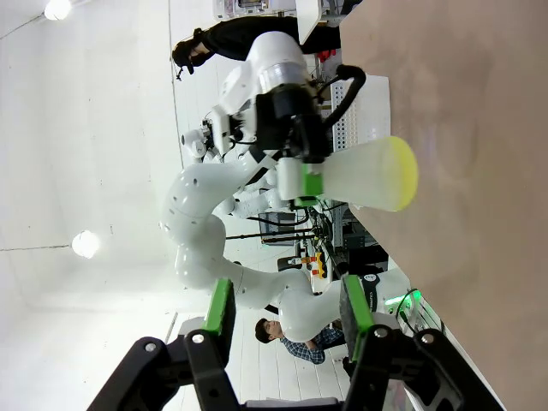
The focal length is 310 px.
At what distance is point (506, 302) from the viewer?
0.938ft

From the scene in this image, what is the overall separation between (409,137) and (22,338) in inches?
193.92

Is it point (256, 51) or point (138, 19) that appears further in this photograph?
point (138, 19)

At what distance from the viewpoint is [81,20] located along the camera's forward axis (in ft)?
10.302

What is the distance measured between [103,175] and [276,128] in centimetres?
438.5

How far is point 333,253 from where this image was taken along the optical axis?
201.8 centimetres

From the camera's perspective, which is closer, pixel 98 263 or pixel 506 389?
pixel 506 389

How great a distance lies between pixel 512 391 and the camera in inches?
9.74

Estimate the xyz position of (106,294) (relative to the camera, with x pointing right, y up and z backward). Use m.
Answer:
(-2.537, -1.269, -4.039)

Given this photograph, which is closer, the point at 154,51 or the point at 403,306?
the point at 403,306

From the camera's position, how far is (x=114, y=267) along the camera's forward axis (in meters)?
4.567

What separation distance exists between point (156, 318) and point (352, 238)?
2.946 m

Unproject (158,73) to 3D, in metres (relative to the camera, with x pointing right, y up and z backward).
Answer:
(-1.530, 1.787, -3.573)

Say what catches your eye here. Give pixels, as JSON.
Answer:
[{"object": "flask", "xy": [368, 175]}]

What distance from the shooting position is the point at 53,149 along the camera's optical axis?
3.736 meters

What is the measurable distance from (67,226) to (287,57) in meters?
5.054

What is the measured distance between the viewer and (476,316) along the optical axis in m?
0.347

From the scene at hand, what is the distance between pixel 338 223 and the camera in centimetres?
191.0
